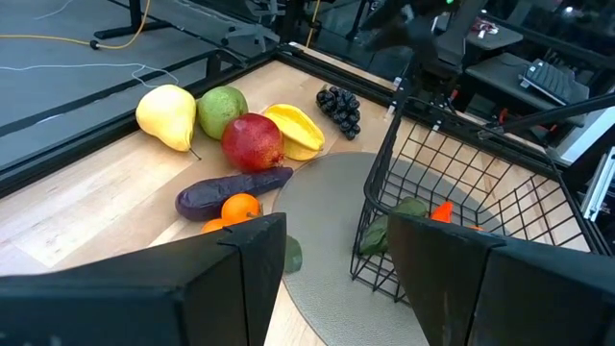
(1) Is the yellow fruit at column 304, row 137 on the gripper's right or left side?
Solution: Left
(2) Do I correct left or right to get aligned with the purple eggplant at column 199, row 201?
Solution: Left
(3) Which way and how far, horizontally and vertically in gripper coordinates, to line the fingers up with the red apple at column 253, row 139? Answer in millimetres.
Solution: 88 mm left, 40 mm down
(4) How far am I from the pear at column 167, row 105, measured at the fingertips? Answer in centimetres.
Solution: 39.9 cm
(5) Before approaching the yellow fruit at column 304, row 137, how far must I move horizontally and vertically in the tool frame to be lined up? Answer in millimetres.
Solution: 22 mm left, 54 mm down
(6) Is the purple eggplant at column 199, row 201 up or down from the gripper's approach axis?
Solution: Down
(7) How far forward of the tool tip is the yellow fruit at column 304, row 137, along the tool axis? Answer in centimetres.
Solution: 38.5 cm
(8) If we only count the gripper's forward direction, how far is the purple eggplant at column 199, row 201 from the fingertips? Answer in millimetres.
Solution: 231 mm
